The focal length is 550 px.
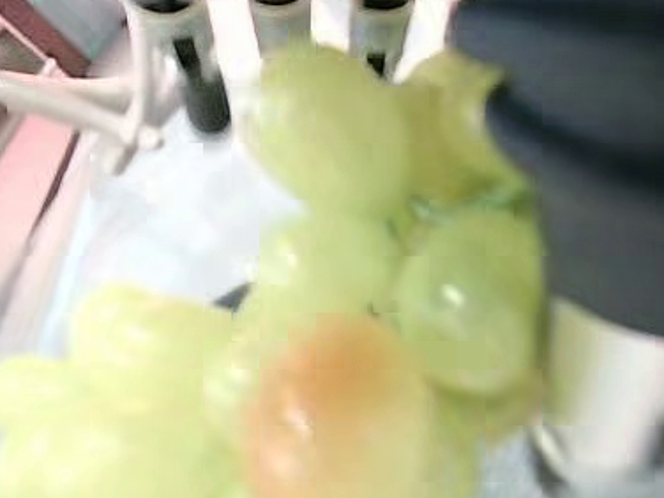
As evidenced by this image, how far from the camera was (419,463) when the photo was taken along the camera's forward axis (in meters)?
0.077

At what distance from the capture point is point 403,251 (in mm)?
89

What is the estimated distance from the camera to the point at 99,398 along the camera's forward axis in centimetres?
9.4

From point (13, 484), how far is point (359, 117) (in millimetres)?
81

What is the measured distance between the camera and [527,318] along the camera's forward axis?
80 millimetres

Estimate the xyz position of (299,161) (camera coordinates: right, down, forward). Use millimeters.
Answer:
(-6, -15, 93)

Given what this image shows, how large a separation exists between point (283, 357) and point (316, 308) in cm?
1.2

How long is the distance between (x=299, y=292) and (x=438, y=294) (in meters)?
0.021

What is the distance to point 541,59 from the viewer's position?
55 mm

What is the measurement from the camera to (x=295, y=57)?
9.6 centimetres

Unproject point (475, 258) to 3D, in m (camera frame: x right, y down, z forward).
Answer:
(0.021, 0.002, 0.081)

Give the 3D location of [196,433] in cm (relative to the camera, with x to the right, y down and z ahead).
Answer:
(-2.3, 3.1, 9.2)

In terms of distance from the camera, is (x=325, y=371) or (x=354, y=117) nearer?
(x=325, y=371)

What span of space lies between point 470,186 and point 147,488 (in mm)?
72

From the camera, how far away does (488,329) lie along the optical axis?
0.255 feet

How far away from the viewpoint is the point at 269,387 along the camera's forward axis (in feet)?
0.227

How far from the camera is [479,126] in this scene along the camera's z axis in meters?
0.087

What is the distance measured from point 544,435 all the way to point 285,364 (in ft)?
0.146

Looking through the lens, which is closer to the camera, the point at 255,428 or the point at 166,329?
the point at 255,428

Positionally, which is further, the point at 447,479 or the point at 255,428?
the point at 447,479

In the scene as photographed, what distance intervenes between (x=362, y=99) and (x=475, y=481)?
0.228 feet
